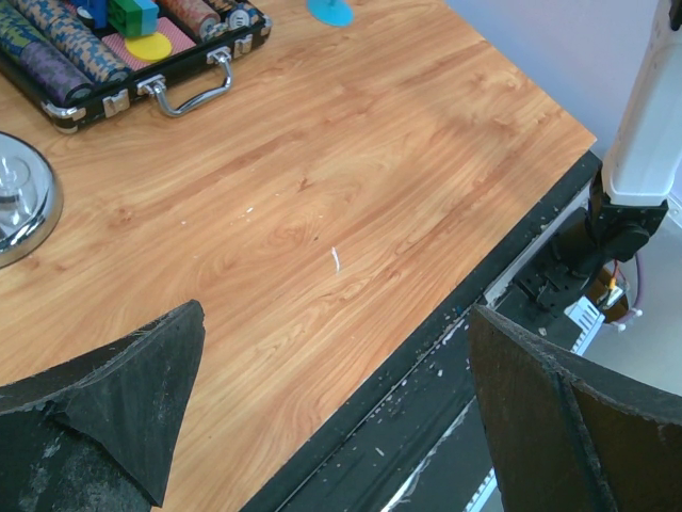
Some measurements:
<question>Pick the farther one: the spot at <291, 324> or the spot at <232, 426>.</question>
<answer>It's the spot at <291, 324>.</answer>
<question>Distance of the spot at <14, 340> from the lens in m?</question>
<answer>Roughly 0.365 m.</answer>
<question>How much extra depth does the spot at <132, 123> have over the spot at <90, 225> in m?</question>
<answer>About 0.068 m.</answer>
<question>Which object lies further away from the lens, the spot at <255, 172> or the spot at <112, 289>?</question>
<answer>The spot at <255, 172>.</answer>
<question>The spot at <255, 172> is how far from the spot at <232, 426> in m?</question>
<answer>Best guess: 0.272 m.</answer>
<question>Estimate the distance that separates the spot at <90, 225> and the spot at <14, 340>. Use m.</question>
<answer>I'd say 0.119 m.</answer>
